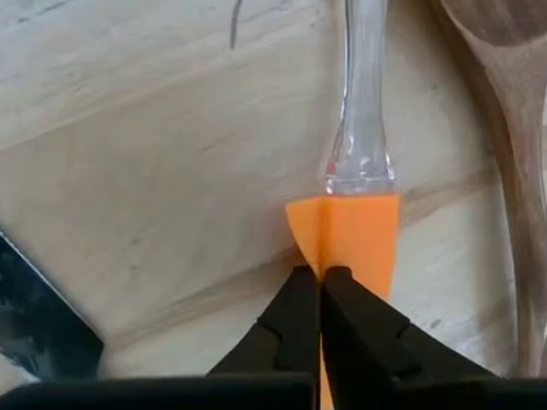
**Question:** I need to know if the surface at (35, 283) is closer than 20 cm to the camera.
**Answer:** yes

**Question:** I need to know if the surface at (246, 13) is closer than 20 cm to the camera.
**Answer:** yes

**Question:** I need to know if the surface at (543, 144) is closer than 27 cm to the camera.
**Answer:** yes

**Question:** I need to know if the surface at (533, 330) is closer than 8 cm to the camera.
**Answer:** no

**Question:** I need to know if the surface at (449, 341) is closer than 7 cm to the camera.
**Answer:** no

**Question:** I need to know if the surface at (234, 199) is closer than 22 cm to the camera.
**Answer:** yes

